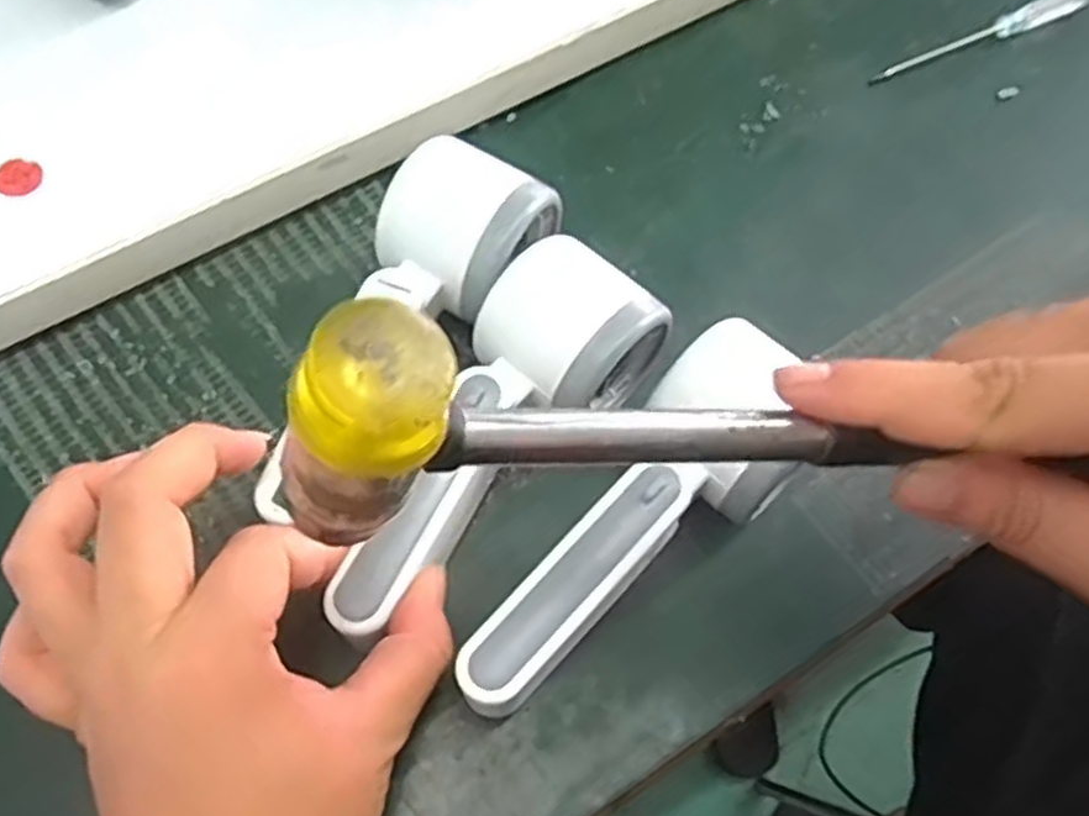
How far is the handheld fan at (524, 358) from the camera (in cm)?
31.4
